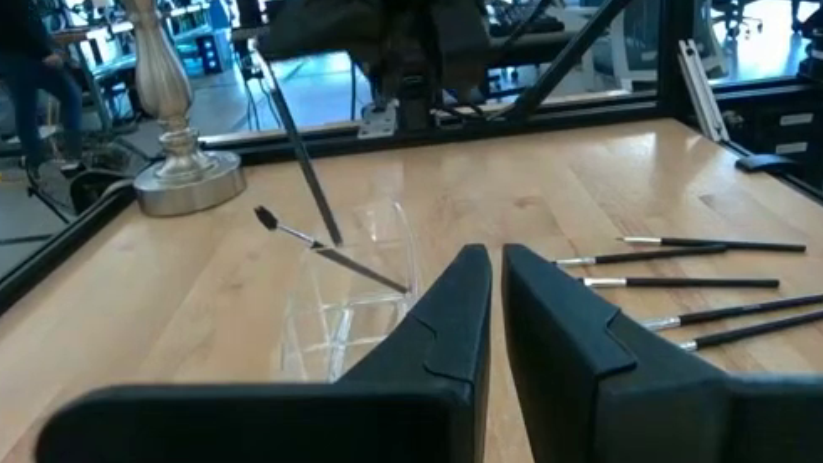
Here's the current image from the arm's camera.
side offset from the gripper to the tray near (342,312): 82 mm to the left
the tray near (342,312) vertical alignment error from the gripper's centerline, hand camera: 191 mm down
TCP to the tray near (342,312) along tool axis: 257 mm
